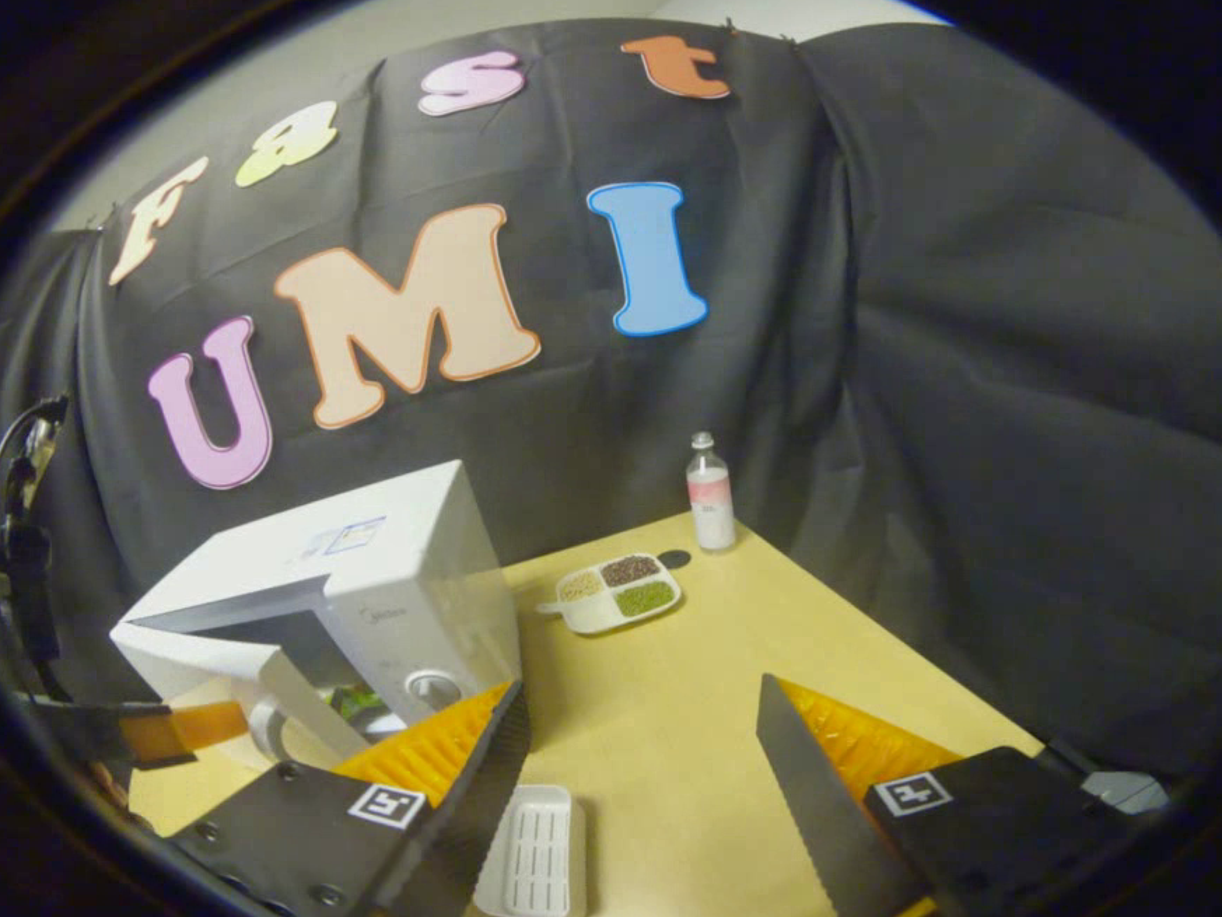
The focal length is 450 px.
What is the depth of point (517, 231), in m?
0.525
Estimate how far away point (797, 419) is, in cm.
77.1
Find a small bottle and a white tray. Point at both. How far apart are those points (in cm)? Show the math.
Small bottle: pixel (706, 475), depth ≈ 59.2 cm
White tray: pixel (594, 615), depth ≈ 54.2 cm
Difference in the image plane ≈ 24.9 cm
Depth difference = 59.2 − 54.2 = 5.0 cm
Total distance = √(difference in the image plane² + depth difference²) = √(24.9² + 5.0²) = 25.4 cm
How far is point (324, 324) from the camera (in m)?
0.490
